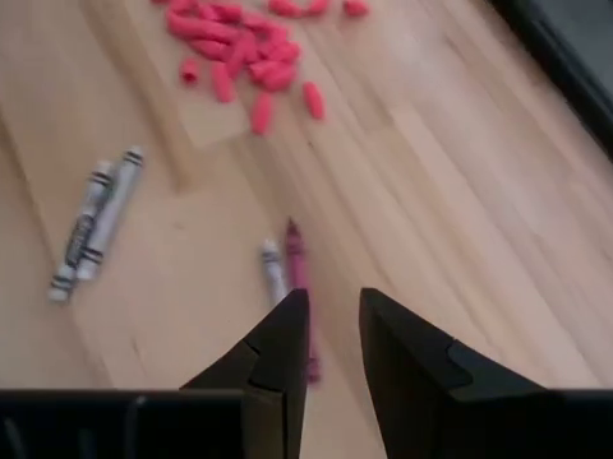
Q: distance between the maroon crayon @ (300, 260) and the point at (295, 51) (cm)? Reply in plain English.
Answer:
Best guess: 15.1 cm.
Tell me how far into the scene the maroon crayon @ (300, 260) sits, measured from the camera. I need it in cm. Reply in plain English.
Answer:
Depth: 23.9 cm.
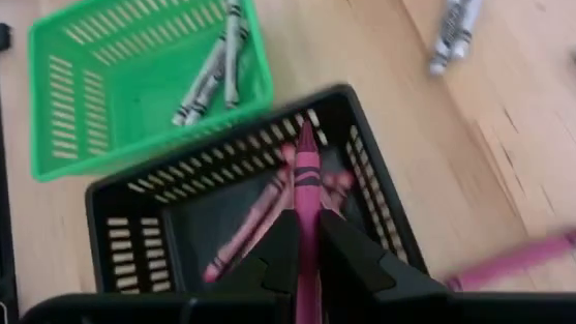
Q: distance between the green tray @ (76, 131) and the pinkish-red crayon @ (304, 184) (cm)? Reply in plain English.
Answer:
Best guess: 18.9 cm.
Tell me how far into the scene the point at (143, 125) sits, measured from the camera. I need it in cm. Reply in plain English.
Answer:
Depth: 24.5 cm.
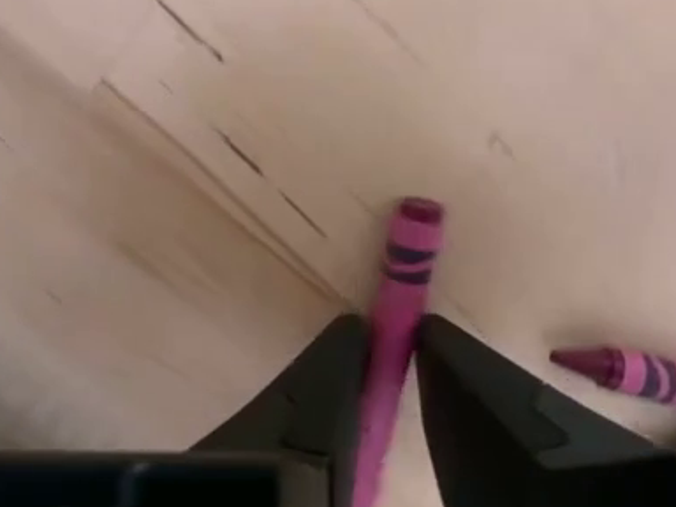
Q: distance between the pink crayon @ (386, 345) and the point at (631, 243) (cm)? Reply in plain English.
Answer:
Best guess: 4.5 cm.
Tell me how far into the scene the point at (493, 62) sits, measured from the camera. I need it in cm. Reply in plain English.
Answer:
Depth: 8.8 cm.
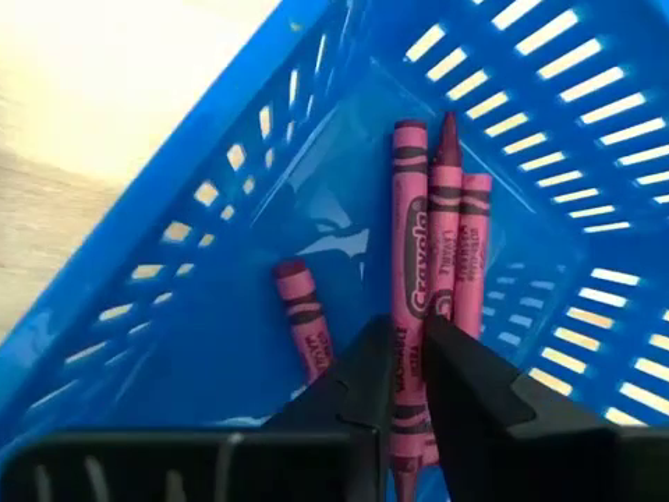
Q: distance between the point at (233, 211) and the maroon crayon @ (411, 222) (cm)? Reply in plain English.
Answer:
Best guess: 4.0 cm.
Tell me how far into the scene the point at (105, 128) sits, measured from the camera. I need it in cm. Reply in plain English.
Answer:
Depth: 10.1 cm.
